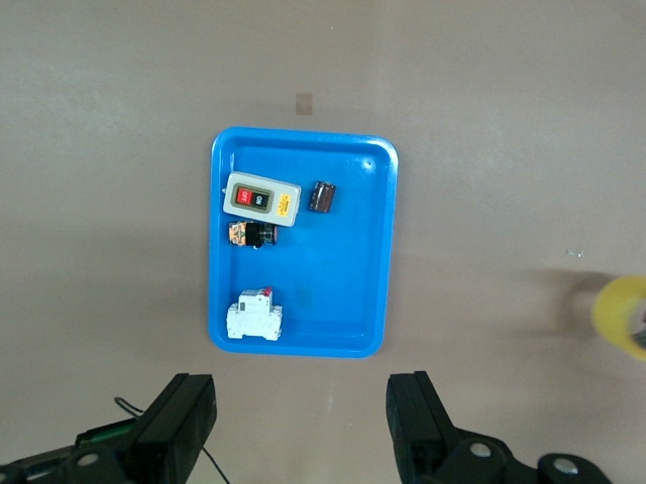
To pick up the blue tray located at 326,267, how wide is it across? Answer in centimeters. Number only. -> 26.1
What's the range from the camera to the tape located at 618,308? Answer in centimeters. Number only. -> 56.1
I'd like the distance from the camera to the blue tray located at 326,267. Answer in centimeters. Number only. -> 60.4
